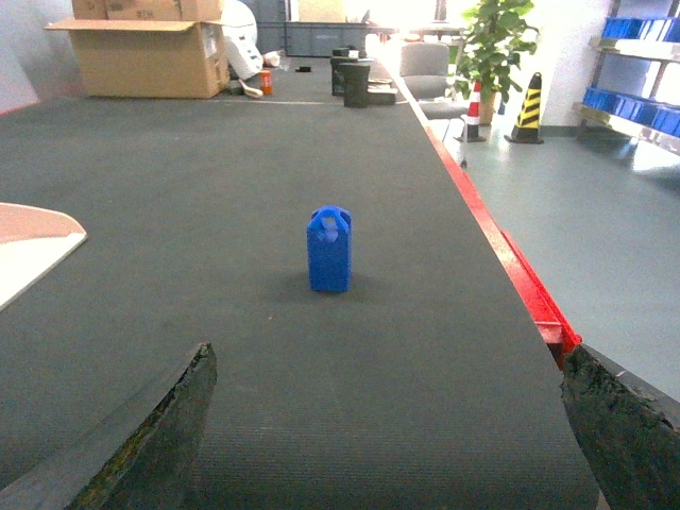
Query: I'm wondering how far the spot at (152, 251) is from the spot at (503, 294). In inches, please.
Result: 18.3 in
Query: Which has more distance from the camera: the spot at (503, 294) or the spot at (353, 385)?
Result: the spot at (503, 294)
Query: The spot at (95, 22) closer than 40 in to the lens?
Result: no
